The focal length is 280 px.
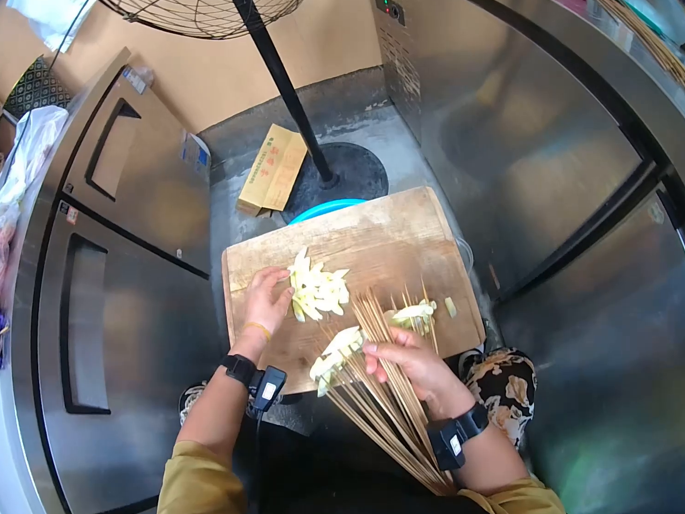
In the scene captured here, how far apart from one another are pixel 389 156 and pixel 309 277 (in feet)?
2.549

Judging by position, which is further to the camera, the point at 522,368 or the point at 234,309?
the point at 234,309

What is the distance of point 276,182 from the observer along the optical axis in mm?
992

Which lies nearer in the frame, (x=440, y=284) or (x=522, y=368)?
(x=522, y=368)

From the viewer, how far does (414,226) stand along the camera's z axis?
54.9 cm

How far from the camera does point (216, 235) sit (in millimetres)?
1201

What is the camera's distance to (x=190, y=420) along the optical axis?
0.278 metres

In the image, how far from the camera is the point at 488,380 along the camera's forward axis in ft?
1.100

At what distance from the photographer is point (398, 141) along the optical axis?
1150 millimetres

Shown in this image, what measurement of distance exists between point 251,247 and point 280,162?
0.525m

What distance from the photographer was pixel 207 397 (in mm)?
309

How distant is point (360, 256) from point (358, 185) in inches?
21.31

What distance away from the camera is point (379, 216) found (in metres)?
0.570

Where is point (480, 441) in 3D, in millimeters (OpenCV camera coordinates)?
(172, 227, 264)

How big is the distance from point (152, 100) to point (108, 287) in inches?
25.57

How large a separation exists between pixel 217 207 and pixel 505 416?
1.318 meters

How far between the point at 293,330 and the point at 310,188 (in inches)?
25.86

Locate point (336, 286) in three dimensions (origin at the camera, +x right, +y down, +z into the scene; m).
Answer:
(-0.011, 0.055, 0.528)

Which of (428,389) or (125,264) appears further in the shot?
(125,264)

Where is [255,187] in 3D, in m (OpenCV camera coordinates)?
(-0.309, -0.249, 0.962)

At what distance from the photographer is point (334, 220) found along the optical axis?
0.587 meters
